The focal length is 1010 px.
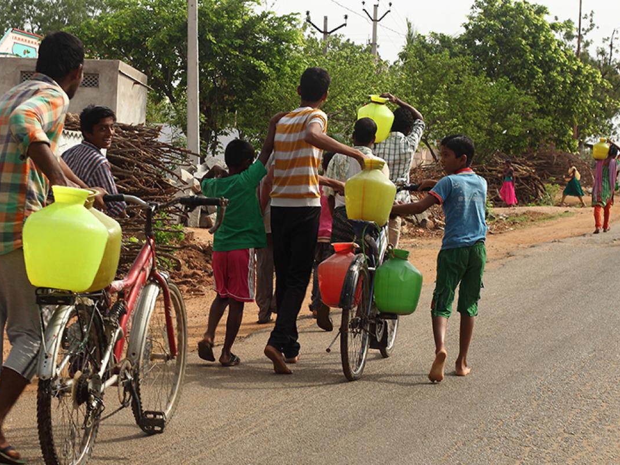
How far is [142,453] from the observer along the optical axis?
4787 millimetres

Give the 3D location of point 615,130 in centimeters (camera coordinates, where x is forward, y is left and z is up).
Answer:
(7520, -2229, 745)

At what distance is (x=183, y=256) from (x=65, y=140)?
217cm

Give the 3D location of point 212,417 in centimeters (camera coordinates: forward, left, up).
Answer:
(552, 53, -101)

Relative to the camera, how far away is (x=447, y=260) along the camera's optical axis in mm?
6544

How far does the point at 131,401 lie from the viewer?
488 centimetres

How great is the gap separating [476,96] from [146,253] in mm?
29378

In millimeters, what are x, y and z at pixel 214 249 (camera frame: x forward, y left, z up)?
(6867, 653, -113)

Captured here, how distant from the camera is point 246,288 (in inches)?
260

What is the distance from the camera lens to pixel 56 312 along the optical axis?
3.95 metres

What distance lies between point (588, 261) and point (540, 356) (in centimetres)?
663

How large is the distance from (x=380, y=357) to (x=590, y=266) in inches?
259

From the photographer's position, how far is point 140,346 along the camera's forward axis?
4.65 meters

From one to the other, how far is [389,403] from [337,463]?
1.25 m

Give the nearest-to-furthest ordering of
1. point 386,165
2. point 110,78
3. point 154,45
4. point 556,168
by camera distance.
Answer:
point 386,165 < point 110,78 < point 154,45 < point 556,168

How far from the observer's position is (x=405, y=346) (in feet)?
25.6

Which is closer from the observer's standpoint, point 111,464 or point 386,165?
point 111,464

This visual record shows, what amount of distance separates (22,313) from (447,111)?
2892 centimetres

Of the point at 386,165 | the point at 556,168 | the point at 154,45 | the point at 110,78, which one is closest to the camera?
the point at 386,165

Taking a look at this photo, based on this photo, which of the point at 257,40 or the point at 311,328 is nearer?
the point at 311,328

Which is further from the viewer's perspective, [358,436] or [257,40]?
[257,40]

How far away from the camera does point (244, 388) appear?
6226mm

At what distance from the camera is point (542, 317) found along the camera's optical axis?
9312 millimetres
